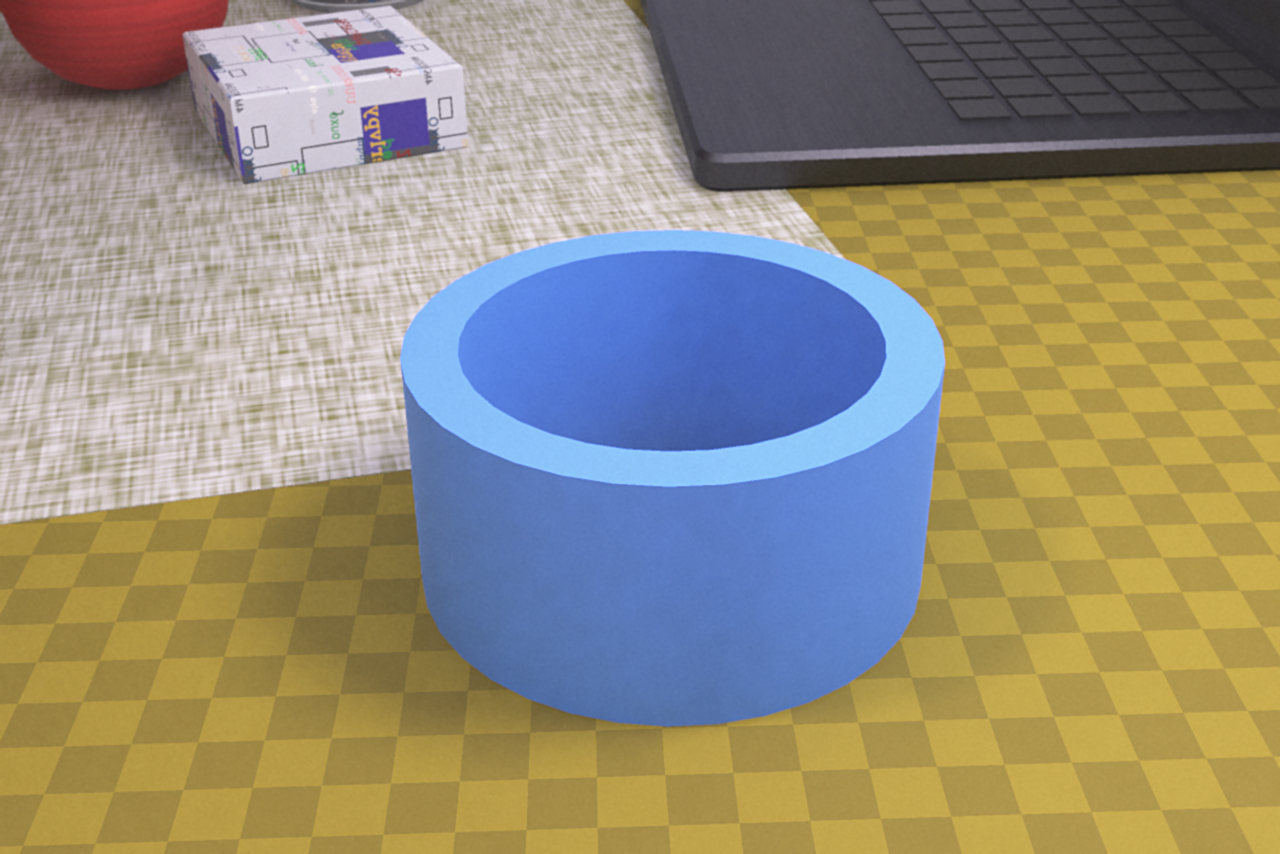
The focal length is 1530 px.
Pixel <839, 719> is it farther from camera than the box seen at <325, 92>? No.
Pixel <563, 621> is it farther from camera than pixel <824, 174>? No.
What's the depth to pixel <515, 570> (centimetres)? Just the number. 25.0
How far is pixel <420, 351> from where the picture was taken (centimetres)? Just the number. 27.0
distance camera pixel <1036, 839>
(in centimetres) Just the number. 23.5
